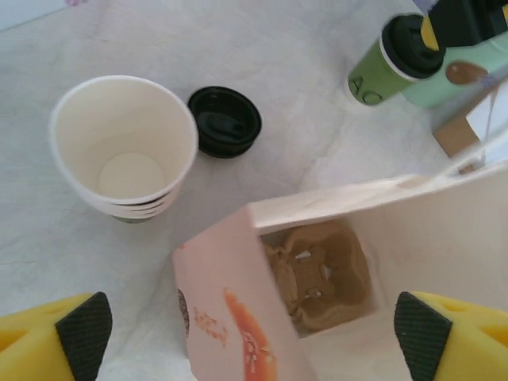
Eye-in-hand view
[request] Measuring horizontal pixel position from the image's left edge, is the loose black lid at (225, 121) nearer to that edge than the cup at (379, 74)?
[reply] yes
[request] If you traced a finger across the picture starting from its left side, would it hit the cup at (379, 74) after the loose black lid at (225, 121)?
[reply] yes
